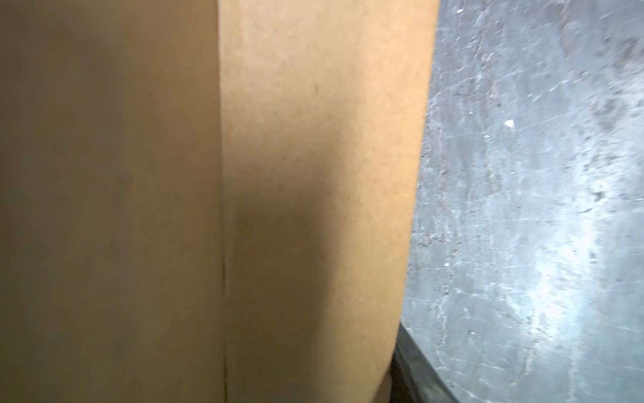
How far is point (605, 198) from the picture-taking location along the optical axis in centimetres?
18.8

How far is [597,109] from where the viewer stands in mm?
185

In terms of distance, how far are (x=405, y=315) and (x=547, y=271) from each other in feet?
0.365

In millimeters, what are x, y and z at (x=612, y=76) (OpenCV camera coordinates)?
(194, -79, 180)

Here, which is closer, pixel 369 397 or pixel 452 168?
pixel 369 397

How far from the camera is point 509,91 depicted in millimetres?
202

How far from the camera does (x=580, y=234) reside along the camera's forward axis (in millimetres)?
196

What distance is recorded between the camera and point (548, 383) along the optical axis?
21.2 cm

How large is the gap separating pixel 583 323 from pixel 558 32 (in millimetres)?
194

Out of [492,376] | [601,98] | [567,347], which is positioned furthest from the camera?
[492,376]

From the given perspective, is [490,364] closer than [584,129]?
No

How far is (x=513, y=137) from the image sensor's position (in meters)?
0.204

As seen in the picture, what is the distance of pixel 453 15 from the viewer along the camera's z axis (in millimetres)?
211

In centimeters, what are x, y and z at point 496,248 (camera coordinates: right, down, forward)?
(13.5, 3.3, 21.6)

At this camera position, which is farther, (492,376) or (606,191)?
(492,376)

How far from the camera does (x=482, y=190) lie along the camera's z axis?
215mm

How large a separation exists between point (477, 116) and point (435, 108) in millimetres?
32

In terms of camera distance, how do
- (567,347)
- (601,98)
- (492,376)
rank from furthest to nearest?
(492,376)
(567,347)
(601,98)

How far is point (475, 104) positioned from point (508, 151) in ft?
0.137

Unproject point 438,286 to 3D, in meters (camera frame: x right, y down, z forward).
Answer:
(0.098, 0.066, 0.235)

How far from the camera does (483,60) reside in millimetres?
206

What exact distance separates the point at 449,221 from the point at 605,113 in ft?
0.392

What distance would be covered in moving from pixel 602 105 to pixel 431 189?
0.391ft
